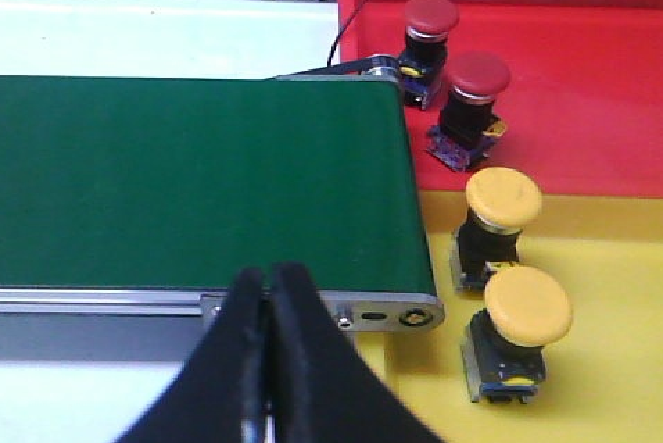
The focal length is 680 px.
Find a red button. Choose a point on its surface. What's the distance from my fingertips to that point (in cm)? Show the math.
Where the fingertips would meet: pixel (284, 320), depth ≈ 11.7 cm
Red button: pixel (430, 15), depth ≈ 45.5 cm
Ahead = object depth - fingertip depth = 45.5 - 11.7 = 33.8 cm
Right of the fingertips ≈ 10.6 cm
Down from the fingertips ≈ -10.9 cm
Total distance = √(ahead² + right² + down²) = √(33.8² + 10.6² + (-10.9)²) = 37.1 cm
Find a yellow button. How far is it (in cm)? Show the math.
Pixel: (526, 302)
Edge pixels: (494, 322), (562, 288)
Size in the image = √((562 - 494)² + (322 - 288)²) = 76 px
Actual size ≈ 3.6 cm
Distance from the camera = focal length · actual size / size in the image = 680 · 3.6 / 76 = 32.2 cm
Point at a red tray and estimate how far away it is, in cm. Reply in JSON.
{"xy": [606, 45], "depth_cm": 55.1}
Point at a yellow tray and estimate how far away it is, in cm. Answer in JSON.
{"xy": [624, 406], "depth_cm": 34.9}
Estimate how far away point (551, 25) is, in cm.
57.0
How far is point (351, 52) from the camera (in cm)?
50.4
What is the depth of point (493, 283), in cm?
31.2
